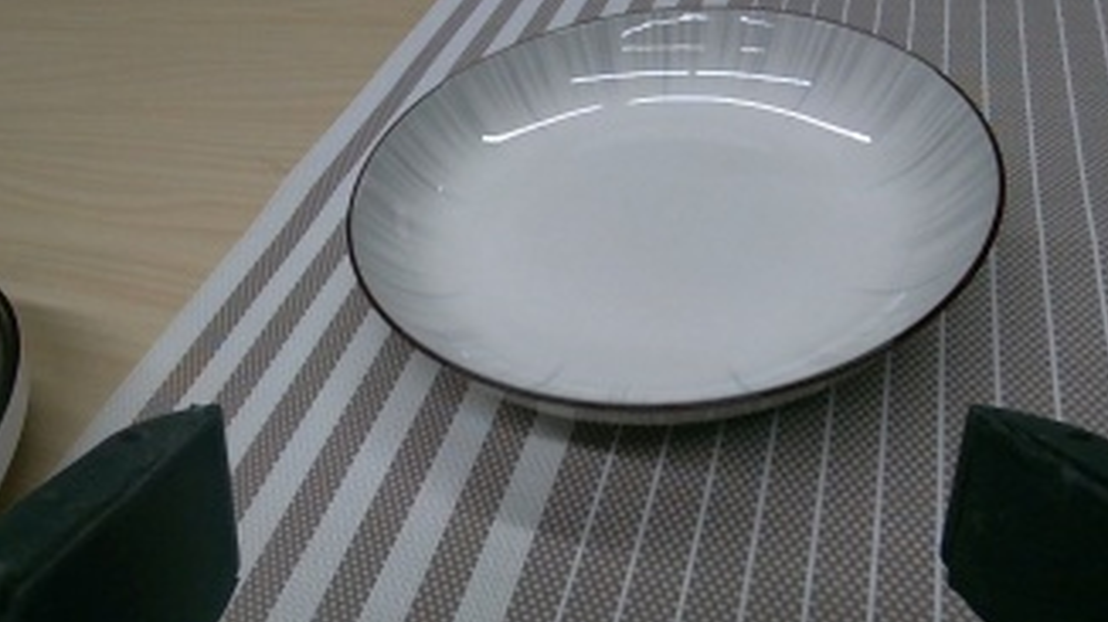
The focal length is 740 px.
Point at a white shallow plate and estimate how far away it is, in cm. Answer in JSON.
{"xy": [678, 202], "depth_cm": 24.6}
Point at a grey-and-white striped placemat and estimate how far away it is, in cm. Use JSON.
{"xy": [688, 545], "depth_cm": 17.3}
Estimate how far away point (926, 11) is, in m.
0.298
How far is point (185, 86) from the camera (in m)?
0.371
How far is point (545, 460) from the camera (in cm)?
19.5
